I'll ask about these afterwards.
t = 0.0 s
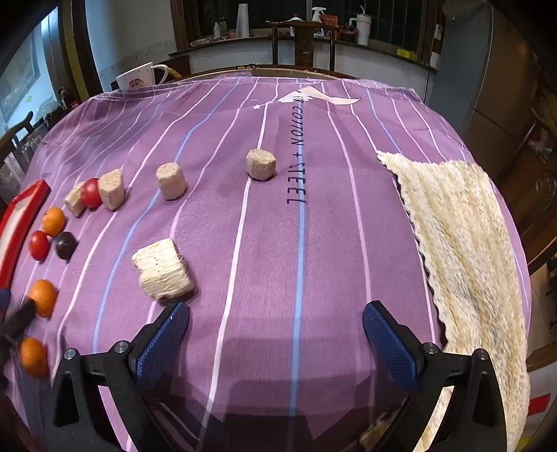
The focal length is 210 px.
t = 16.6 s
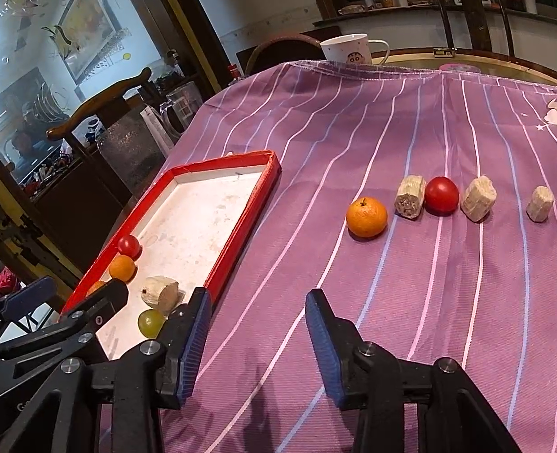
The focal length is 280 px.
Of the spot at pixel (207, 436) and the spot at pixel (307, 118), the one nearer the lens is the spot at pixel (207, 436).
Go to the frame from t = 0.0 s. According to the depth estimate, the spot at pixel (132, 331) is 103 millimeters from the camera.
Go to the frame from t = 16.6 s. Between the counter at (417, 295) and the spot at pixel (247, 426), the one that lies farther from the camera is the counter at (417, 295).
